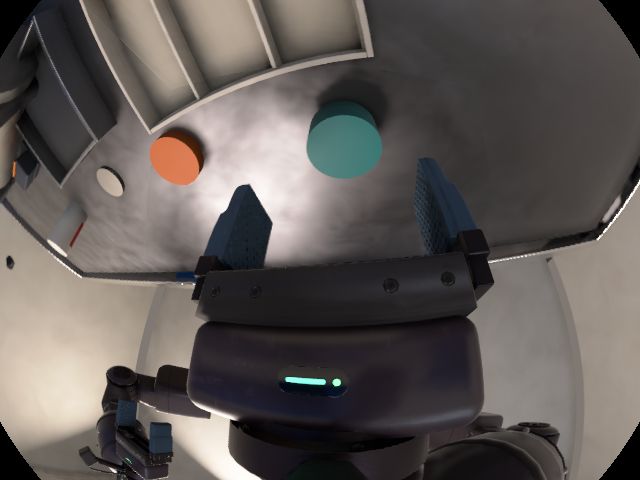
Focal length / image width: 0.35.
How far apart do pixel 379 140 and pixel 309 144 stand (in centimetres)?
4.9

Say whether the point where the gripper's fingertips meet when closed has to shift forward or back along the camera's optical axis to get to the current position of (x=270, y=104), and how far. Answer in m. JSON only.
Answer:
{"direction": "forward", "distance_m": 0.018}

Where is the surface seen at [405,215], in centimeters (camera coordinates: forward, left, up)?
(24.2, -9.9, 2.8)

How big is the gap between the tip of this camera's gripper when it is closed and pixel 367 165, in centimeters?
4.8

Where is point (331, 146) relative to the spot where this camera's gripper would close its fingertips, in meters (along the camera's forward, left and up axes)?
(0.018, 0.001, 0.038)

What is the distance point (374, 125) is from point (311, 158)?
52 millimetres

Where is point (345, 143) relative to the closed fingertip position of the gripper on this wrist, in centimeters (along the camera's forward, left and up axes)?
(1.5, -0.8, 3.9)

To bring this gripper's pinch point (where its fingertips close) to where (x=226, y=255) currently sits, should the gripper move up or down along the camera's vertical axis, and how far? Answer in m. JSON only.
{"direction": "down", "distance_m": 0.035}

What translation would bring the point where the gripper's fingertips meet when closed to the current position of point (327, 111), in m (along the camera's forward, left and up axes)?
(0.008, 0.004, 0.061)

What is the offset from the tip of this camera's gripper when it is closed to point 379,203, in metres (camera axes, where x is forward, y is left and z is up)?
(0.101, -0.055, 0.012)

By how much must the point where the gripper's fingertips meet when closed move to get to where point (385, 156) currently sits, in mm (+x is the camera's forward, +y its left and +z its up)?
(53, -49, 46)

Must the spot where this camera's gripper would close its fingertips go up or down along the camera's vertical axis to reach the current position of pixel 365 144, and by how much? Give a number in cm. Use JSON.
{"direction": "up", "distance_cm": 3.9}

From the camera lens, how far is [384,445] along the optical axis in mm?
36

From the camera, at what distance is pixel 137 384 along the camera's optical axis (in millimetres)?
356

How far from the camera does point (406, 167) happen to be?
18.8 cm

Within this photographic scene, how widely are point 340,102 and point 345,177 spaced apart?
59 mm

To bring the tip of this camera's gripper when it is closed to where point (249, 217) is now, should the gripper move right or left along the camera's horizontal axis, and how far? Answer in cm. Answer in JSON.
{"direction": "left", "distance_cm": 4.9}

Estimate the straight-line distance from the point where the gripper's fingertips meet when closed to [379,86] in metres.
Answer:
0.091

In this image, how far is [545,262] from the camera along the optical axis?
54.41 inches

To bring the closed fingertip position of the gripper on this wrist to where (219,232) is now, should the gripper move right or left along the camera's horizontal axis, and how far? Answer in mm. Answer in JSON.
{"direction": "left", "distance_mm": 59}
